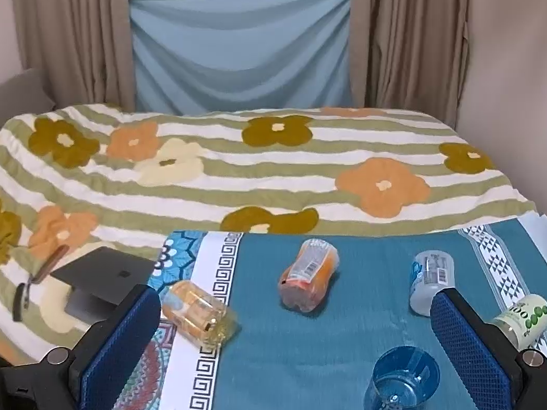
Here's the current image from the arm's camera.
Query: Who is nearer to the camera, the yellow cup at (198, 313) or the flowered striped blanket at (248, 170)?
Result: yellow cup
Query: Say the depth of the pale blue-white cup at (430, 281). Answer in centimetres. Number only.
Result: 36.7
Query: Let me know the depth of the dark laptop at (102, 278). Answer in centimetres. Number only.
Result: 56.8
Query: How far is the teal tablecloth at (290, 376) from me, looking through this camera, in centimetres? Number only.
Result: 32.9
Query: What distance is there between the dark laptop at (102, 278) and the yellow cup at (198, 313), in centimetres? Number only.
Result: 37.7
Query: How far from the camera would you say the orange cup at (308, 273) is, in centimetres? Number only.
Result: 38.4
